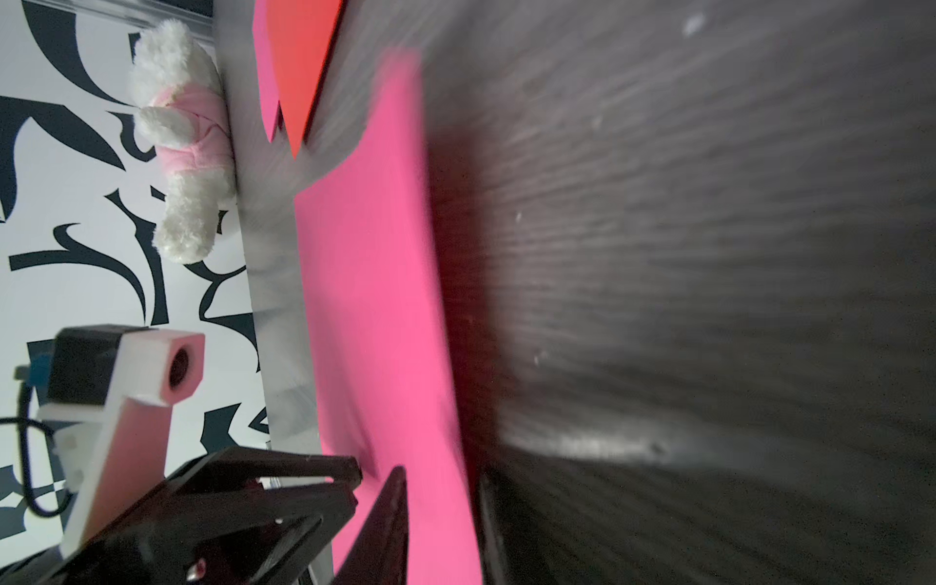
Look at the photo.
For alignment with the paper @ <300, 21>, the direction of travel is left.
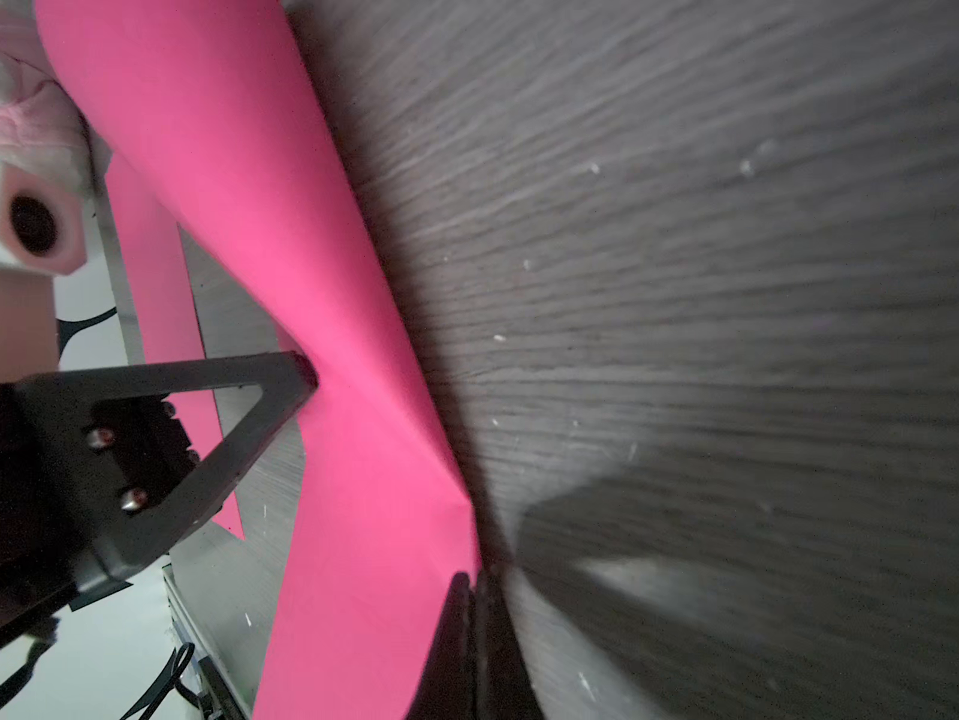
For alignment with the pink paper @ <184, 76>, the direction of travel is left.
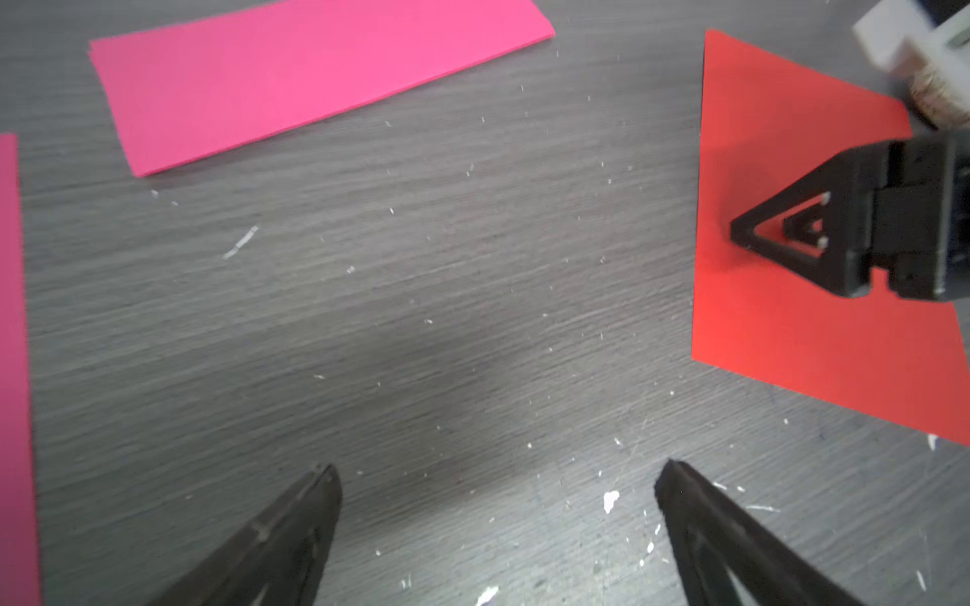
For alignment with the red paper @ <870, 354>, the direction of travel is right.
